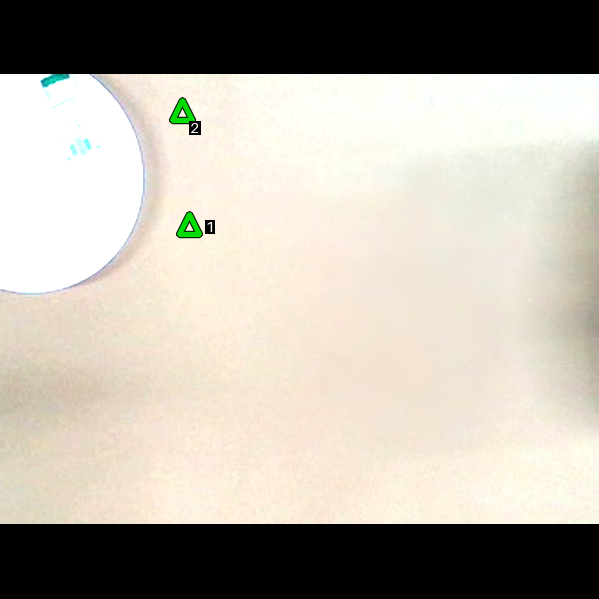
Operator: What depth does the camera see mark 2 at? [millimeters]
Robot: 551 mm
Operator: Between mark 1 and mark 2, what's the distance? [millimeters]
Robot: 90 mm
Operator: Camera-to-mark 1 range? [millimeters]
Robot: 574 mm
